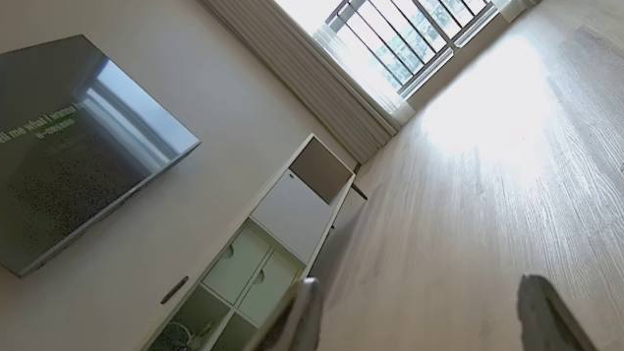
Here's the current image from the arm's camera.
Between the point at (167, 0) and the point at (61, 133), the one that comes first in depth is the point at (61, 133).
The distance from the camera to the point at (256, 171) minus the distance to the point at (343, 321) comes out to 108 cm.
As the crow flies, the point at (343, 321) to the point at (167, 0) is 255 cm.
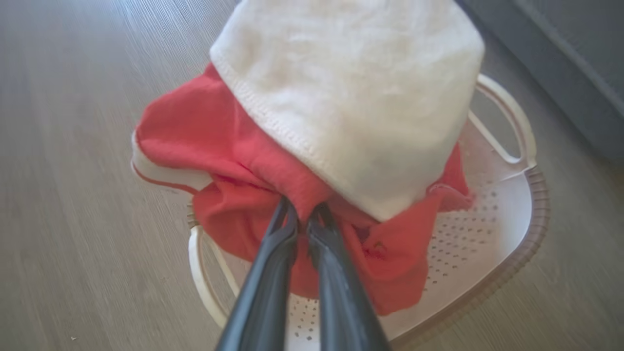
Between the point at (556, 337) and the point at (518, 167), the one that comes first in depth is the point at (518, 167).
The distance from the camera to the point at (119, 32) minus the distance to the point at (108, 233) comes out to 10 cm.
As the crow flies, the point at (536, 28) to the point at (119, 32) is 74 cm.
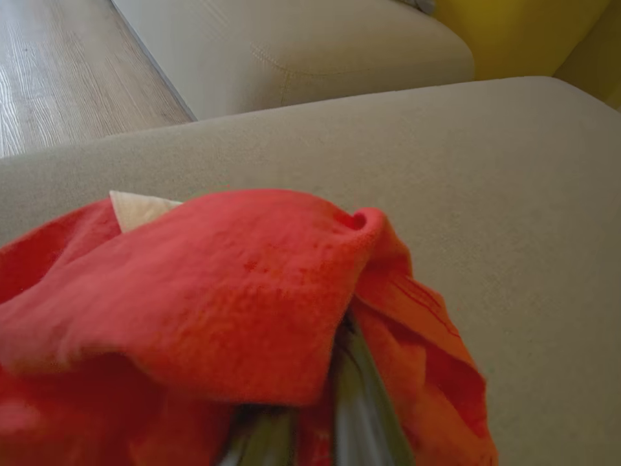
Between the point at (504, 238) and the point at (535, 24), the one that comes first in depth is the point at (504, 238).
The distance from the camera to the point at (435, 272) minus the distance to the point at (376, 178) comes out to -6 cm.
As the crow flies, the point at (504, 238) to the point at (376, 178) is 13 cm.
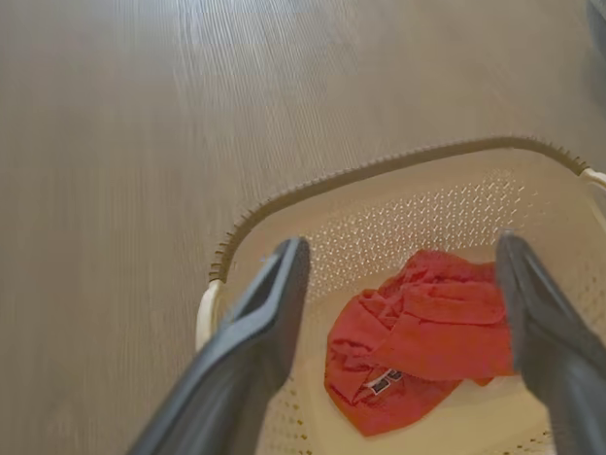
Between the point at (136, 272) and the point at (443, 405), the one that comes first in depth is the point at (443, 405).
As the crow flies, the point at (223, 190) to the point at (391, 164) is 26 cm.
